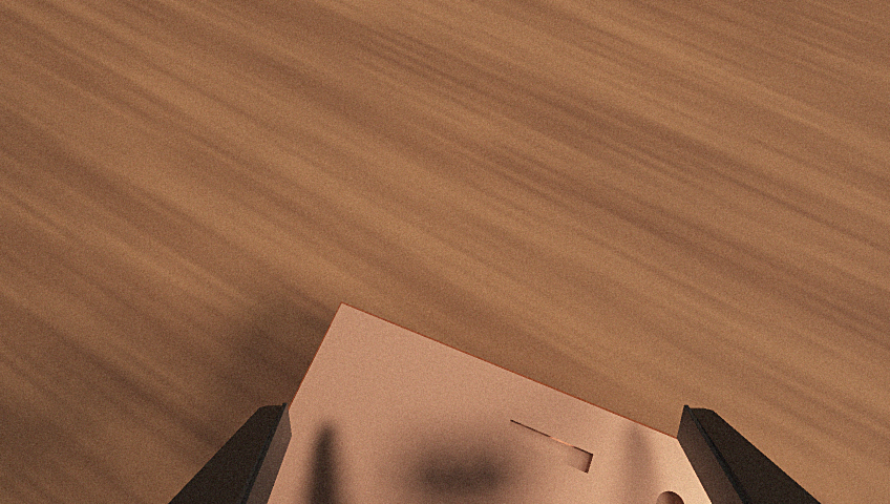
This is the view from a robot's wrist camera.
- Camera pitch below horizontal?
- 68°.
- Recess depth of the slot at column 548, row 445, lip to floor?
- 4 millimeters.
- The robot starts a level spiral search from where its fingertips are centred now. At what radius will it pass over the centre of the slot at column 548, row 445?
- 15 millimeters.
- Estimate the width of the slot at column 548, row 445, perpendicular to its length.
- 4 millimeters.
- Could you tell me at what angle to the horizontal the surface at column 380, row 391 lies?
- 0°.
